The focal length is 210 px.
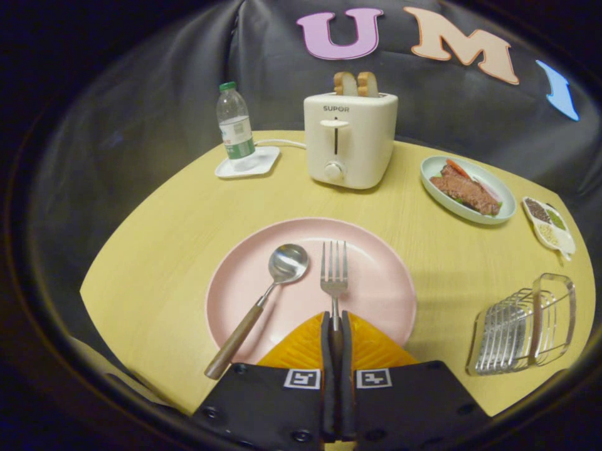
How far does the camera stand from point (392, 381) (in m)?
0.05

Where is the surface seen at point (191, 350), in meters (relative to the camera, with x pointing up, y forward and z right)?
(-0.165, 0.174, -0.143)

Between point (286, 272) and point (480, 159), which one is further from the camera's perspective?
point (480, 159)

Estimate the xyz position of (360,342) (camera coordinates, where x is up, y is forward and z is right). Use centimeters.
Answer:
(-7.3, 9.0, 2.9)

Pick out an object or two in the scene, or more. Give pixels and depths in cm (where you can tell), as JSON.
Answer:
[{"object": "fork", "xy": [335, 275]}, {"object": "toaster", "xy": [349, 140], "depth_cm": 25.4}, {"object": "bottle", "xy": [235, 128], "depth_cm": 34.6}]

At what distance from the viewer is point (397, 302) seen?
0.17 metres

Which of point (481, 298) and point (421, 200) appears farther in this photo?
point (421, 200)

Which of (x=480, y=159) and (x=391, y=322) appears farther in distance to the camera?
(x=480, y=159)

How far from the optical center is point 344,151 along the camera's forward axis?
0.886ft

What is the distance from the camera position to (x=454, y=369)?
110 mm

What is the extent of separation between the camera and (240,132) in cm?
35.8

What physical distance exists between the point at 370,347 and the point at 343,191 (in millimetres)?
283

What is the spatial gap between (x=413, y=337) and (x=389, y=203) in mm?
226

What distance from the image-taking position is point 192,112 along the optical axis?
60.9 centimetres

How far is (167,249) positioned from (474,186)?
522mm

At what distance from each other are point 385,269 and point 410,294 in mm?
45

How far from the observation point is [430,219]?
260 millimetres

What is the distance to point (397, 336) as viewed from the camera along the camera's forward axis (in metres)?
0.14
